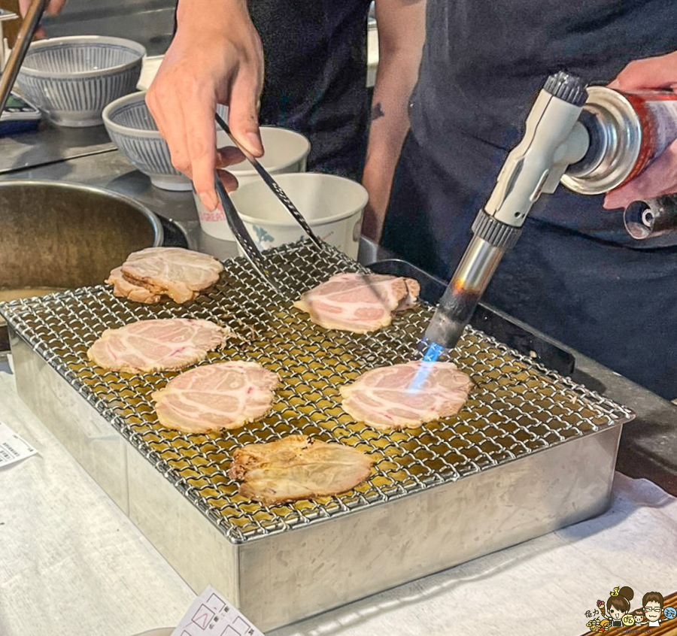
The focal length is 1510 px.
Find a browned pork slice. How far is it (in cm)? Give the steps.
Position in the image: (156, 345)
Endpoints: (87, 354), (232, 333)
Span in the image = √((232 - 87)² + (354 - 333)²) = 147 px
Actual span ≈ 11.1 cm
Distance = focal length · actual span / span in the image = 1510 · 11.1 / 147 = 114.0 cm
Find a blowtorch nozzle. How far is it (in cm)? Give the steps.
Position in the image: (514, 200)
Endpoints: (435, 344), (579, 78)
Span in the image = √((579 - 435)² + (344 - 78)²) = 302 px
Actual span ≈ 19.1 cm
Distance = focal length · actual span / span in the image = 1510 · 19.1 / 302 = 95.5 cm
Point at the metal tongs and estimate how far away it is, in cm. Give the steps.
Position in the image: (238, 222)
Endpoints: (217, 113), (282, 293)
Span in the image = √((282 - 217)² + (293 - 113)²) = 191 px
Actual span ≈ 16.1 cm
Distance = focal length · actual span / span in the image = 1510 · 16.1 / 191 = 127.3 cm
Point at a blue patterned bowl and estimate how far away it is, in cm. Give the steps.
Position in the image: (80, 76)
Endpoints: (19, 89), (141, 62)
Span in the image = √((141 - 19)² + (89 - 62)²) = 125 px
Actual span ≈ 14.1 cm
Distance = focal length · actual span / span in the image = 1510 · 14.1 / 125 = 170.3 cm
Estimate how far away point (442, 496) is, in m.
1.024
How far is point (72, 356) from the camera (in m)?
1.149
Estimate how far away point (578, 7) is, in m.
1.269
